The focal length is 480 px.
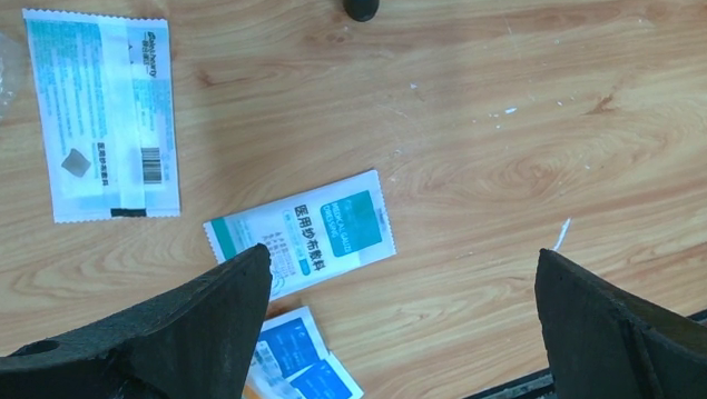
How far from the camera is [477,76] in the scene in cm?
29.6

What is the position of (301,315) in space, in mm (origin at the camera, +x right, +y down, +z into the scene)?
(-31, 71, 301)

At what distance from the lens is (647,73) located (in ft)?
1.066

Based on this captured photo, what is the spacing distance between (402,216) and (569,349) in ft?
0.649

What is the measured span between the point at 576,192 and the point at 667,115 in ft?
0.311

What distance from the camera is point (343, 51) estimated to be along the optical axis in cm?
27.4

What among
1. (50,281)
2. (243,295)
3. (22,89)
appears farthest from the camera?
(50,281)

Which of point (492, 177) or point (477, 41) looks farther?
point (492, 177)

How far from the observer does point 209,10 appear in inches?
10.02

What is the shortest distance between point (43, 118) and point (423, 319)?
0.812 ft

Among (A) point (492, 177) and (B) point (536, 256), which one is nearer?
(A) point (492, 177)

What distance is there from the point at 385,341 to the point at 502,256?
102mm

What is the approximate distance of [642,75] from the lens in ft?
1.064

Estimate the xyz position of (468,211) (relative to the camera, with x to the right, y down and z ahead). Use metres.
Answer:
(0.078, 0.008, 0.319)

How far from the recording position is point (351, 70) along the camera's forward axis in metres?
0.278

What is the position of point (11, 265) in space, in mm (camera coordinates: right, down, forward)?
(-174, 34, 264)

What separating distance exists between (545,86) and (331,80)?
143 millimetres

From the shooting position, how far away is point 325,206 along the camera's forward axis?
29.2cm

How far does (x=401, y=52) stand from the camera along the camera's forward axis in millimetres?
282

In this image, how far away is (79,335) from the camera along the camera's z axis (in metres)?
0.087

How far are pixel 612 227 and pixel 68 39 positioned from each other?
36.6 cm

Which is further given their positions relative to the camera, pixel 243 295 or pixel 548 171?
pixel 548 171

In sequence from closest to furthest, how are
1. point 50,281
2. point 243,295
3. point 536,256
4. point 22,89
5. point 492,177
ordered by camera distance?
point 243,295 → point 22,89 → point 50,281 → point 492,177 → point 536,256
